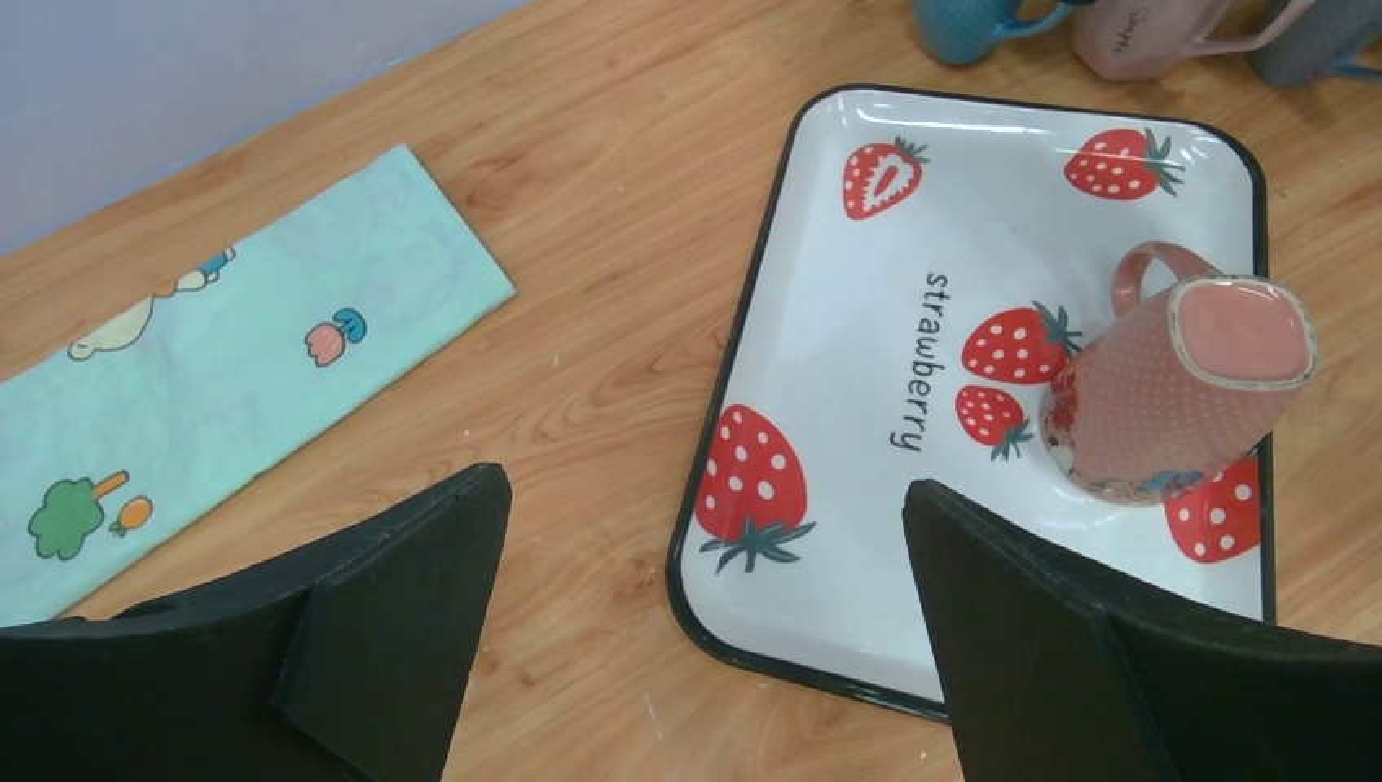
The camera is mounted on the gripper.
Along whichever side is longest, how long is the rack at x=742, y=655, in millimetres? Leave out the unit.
no rack in this image
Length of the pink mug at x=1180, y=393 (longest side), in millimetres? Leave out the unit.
114
